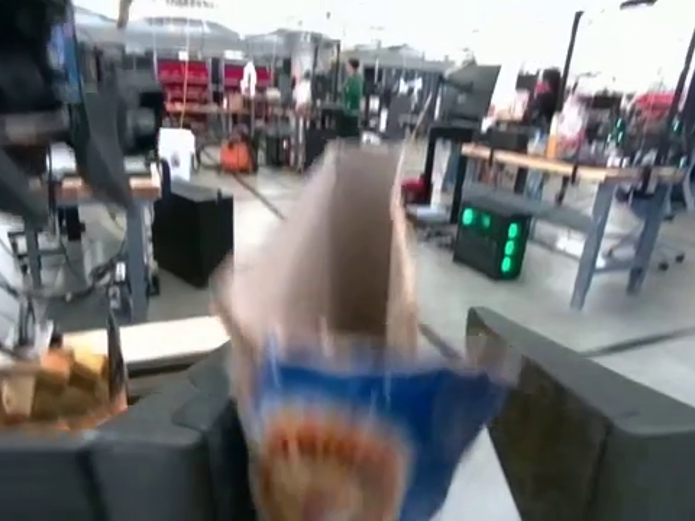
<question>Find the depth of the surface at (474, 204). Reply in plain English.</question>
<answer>The surface at (474, 204) is at a depth of 3.73 m.</answer>
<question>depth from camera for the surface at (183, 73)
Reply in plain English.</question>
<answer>The surface at (183, 73) sits 5.35 m from the camera.</answer>
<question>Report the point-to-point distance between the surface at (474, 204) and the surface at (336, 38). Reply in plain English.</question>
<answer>The surface at (474, 204) and the surface at (336, 38) sit about 2.63 m from each other.</answer>
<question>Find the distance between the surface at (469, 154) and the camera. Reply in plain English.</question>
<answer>Along the camera's viewing axis, the surface at (469, 154) is 3.88 m out.</answer>
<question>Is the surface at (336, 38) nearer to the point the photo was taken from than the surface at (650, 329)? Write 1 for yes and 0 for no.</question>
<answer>0</answer>
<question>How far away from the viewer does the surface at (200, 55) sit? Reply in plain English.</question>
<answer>The distance from the camera to the surface at (200, 55) comes out to 5.27 m.</answer>
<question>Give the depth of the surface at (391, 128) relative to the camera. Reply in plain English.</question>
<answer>The camera sees the surface at (391, 128) at a depth of 5.16 m.</answer>
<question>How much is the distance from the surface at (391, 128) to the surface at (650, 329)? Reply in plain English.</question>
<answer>The distance of the surface at (391, 128) from the surface at (650, 329) is about 3.22 m.</answer>
